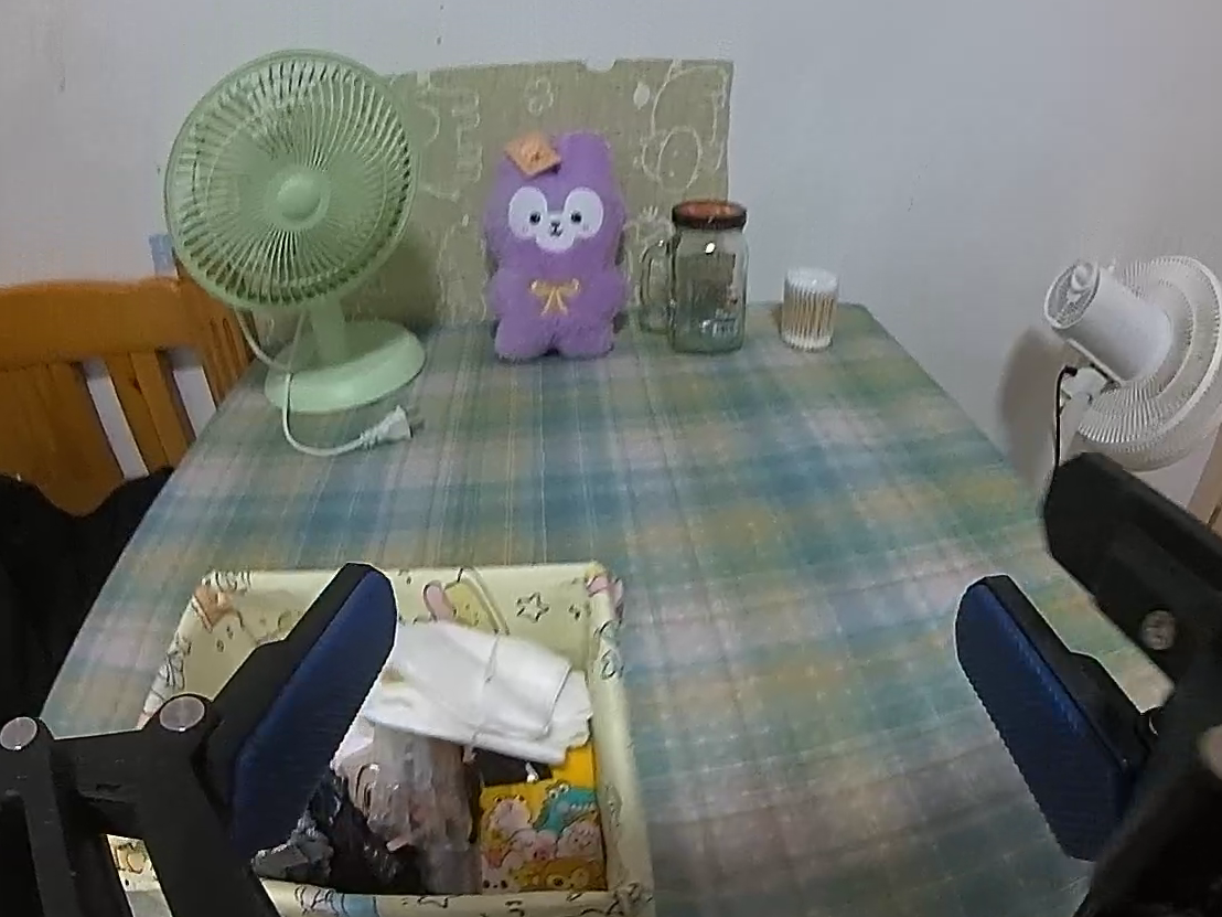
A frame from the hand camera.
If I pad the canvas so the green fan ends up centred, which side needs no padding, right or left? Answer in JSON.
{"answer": "right"}
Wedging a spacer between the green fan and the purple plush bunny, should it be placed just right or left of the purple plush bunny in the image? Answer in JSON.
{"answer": "left"}
